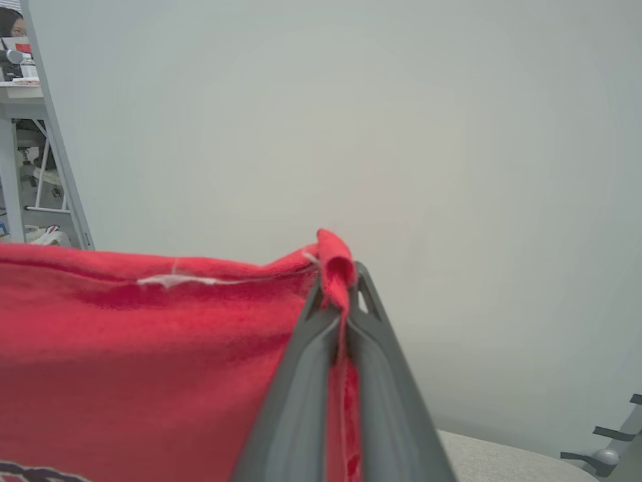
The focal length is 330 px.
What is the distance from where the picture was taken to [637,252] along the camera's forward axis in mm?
402

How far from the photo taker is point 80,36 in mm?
565

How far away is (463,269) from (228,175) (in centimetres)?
41.4

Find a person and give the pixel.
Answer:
(6,27)

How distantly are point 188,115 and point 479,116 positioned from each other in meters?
0.451

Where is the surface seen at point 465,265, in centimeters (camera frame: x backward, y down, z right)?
(-48.8, 3.7, 21.7)

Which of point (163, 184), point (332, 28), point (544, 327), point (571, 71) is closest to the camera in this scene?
point (571, 71)

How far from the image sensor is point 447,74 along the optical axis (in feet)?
1.320

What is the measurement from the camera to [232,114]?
1.718 ft

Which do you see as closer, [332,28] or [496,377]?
[332,28]

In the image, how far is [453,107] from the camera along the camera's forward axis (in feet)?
1.359

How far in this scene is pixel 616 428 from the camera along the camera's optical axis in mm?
510

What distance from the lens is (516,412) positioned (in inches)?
22.07

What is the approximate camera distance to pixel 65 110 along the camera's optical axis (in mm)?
643

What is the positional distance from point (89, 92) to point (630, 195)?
2.850 feet

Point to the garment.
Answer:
(106,349)

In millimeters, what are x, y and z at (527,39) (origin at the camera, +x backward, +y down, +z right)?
(-361, -232, 237)

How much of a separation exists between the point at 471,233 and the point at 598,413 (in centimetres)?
38.3

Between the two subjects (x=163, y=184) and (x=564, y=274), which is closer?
(x=564, y=274)
